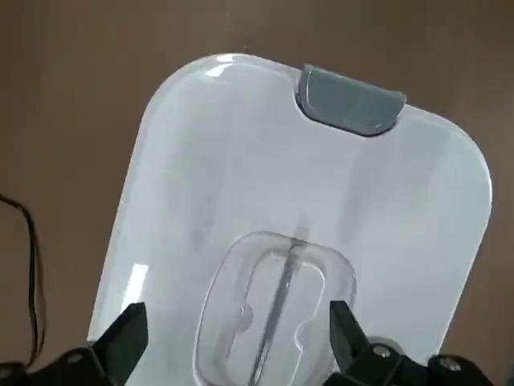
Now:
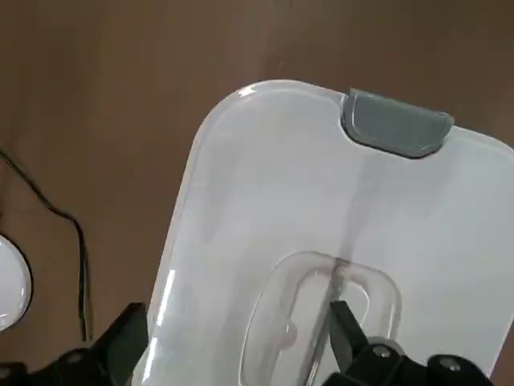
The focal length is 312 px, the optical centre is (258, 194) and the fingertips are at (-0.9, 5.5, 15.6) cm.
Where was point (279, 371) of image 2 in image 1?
[235, 354]
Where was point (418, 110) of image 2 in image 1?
[369, 87]
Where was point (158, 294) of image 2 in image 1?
[106, 279]
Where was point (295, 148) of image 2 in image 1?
[249, 125]
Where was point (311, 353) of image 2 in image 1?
[265, 334]
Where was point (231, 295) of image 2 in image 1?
[184, 278]
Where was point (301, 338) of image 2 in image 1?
[257, 320]
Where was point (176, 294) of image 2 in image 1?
[125, 278]
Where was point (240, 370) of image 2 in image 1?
[195, 355]
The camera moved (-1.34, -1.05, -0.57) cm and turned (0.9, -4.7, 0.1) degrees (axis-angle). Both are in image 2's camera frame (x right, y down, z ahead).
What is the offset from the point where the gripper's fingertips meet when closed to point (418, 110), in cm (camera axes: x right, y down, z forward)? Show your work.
In image 1: (369, 87)
Lens distortion: small
Without the rotation = (369, 87) rotated by (-0.9, 4.7, -0.1) degrees = (398, 89)
Parallax in y = 89 - 110 = -21 px
Pixels from centre = 89 - 194 = -105 px
Depth = (focal length × move down - pixels from centre × move ahead) / parallax = (312 × (-1.05) - (-105) × (-0.57)) / (-21) = (-327.6 - 59.85) / (-21) = -387.45 / (-21) = 18.4 cm
Right of the camera = (x - centre x) × depth / focal length = (418 - 258) × 18.4 / 312 = 9.4 cm
Down from the camera = (y - centre y) × depth / focal length = (110 - 194) × 18.4 / 312 = -5.0 cm
Offset = (right, down, depth) - fingertips = (9.4, -5.0, 18.4) - (-0.9, 5.5, 15.6) = (10.3, -10.5, 2.8) cm
If I closed now, would that point be between the fingertips? no
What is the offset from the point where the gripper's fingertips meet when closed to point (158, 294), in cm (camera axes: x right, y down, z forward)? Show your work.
In image 1: (106, 279)
Lens distortion: small
Without the rotation = (106, 279) rotated by (-0.9, 4.7, -0.1) degrees = (136, 281)
Parallax in x = 136 - 158 = -22 px
Pixels from centre = 136 - 258 = -122 px
Depth = (focal length × move right - pixels from centre × move ahead) / parallax = (312 × (-1.34) - (-122) × (-0.57)) / (-22) = (-418.08 - 69.54) / (-22) = -487.62 / (-22) = 22.2 cm
Right of the camera = (x - centre x) × depth / focal length = (158 - 258) × 22.2 / 312 = -7.1 cm
Down from the camera = (y - centre y) × depth / focal length = (294 - 194) × 22.2 / 312 = 7.1 cm
Offset = (right, down, depth) - fingertips = (-7.1, 7.1, 22.2) - (-0.9, 5.5, 15.6) = (-6.2, 1.6, 6.6) cm
If I closed now, would that point be between the fingertips? no
